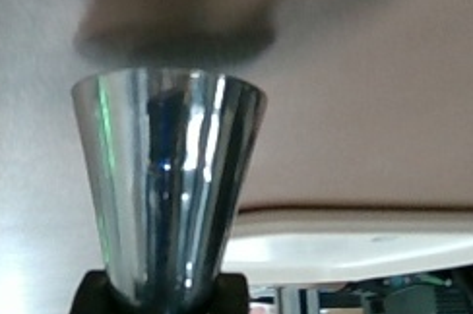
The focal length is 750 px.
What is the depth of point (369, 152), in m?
0.26
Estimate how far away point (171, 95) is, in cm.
13.9
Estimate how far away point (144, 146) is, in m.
0.14
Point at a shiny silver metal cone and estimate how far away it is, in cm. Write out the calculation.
Location: (167, 130)
Endpoints: (163, 68), (208, 299)
Apparent span = sqrt((208 - 163)**2 + (299 - 68)**2) = 235 px
Physical span ~ 4.5 cm
Depth = focal length * physical span / apparent span = 750 * 4.5 / 235 = 14.4 cm
